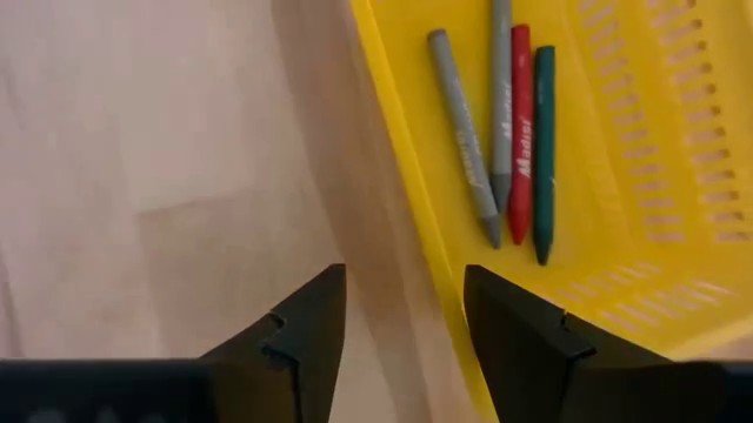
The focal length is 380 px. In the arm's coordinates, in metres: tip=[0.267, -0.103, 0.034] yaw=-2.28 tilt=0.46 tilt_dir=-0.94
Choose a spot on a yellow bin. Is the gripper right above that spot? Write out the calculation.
Yellow bin: pixel (650, 272)
Going straight down, the gripper lands at: (390, 270)
Gap right in the picture ~ 0.097 m
Gap up in the picture ~ 0.000 m
Picture right, in the arm's axes = (cos(yaw), sin(yaw)) = (cos(-2.28), sin(-2.28)) = (-0.651, -0.759)
Picture up, in the arm's axes = (-sin(yaw), cos(yaw)) = (0.759, -0.651)
Move = gap right * picture right + gap up * picture up = 0.097 * (-0.651, -0.759) + 0.000 * (0.759, -0.651) = (-0.063, -0.074) m
Target = tip + move = (0.267, -0.103) + (-0.063, -0.074) = (0.204, -0.177) m
Distance to move = sqrt((-0.063)**2 + (-0.074)**2) = 0.097 m
Lined up (within 0.02 m)? 0.097 >= 0.02, so no
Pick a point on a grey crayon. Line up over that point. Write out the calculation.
Grey crayon: pixel (455, 105)
Going straight down, the gripper lands at: (390, 270)
Gap right in the picture ~ 0.023 m
Gap up in the picture ~ 0.063 m
Picture right, in the arm's axes = (cos(yaw), sin(yaw)) = (cos(-2.28), sin(-2.28)) = (-0.651, -0.759)
Picture up, in the arm's axes = (-sin(yaw), cos(yaw)) = (0.759, -0.651)
Move = gap right * picture right + gap up * picture up = 0.023 * (-0.651, -0.759) + 0.063 * (0.759, -0.651) = (0.033, -0.058) m
Target = tip + move = (0.267, -0.103) + (0.033, -0.058) = (0.300, -0.161) m
Distance to move = sqrt(0.033**2 + (-0.058)**2) = 0.067 m
Lined up before moving (within 0.02 m)? 0.067 >= 0.02, so no
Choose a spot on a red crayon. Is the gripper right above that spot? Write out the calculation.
Red crayon: pixel (519, 212)
Going straight down, the gripper lands at: (390, 270)
Gap right in the picture ~ 0.049 m
Gap up in the picture ~ 0.023 m
Picture right, in the arm's axes = (cos(yaw), sin(yaw)) = (cos(-2.28), sin(-2.28)) = (-0.651, -0.759)
Picture up, in the arm's axes = (-sin(yaw), cos(yaw)) = (0.759, -0.651)
Move = gap right * picture right + gap up * picture up = 0.049 * (-0.651, -0.759) + 0.023 * (0.759, -0.651) = (-0.014, -0.052) m
Target = tip + move = (0.267, -0.103) + (-0.014, -0.052) = (0.253, -0.155) m
Distance to move = sqrt((-0.014)**2 + (-0.052)**2) = 0.054 m
Lined up (within 0.02 m)? 0.054 >= 0.02, so no
